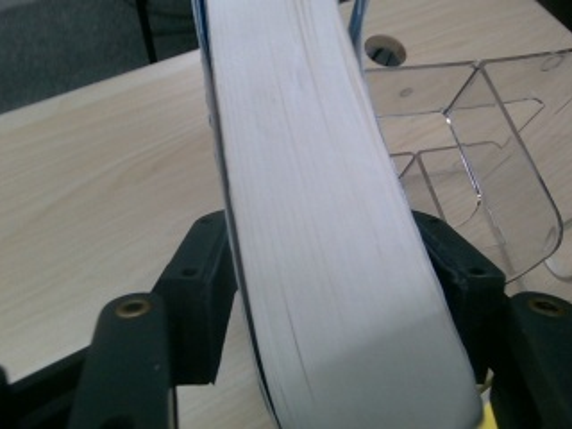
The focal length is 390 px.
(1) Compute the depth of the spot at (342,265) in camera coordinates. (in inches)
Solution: Its depth is about 3 inches.
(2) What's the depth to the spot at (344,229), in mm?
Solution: 73 millimetres from the camera.
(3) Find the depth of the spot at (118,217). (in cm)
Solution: Roughly 32 centimetres from the viewpoint.
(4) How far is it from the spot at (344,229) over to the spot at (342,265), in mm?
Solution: About 7 millimetres.
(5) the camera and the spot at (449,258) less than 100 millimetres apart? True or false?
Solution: true
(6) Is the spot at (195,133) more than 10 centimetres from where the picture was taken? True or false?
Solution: true
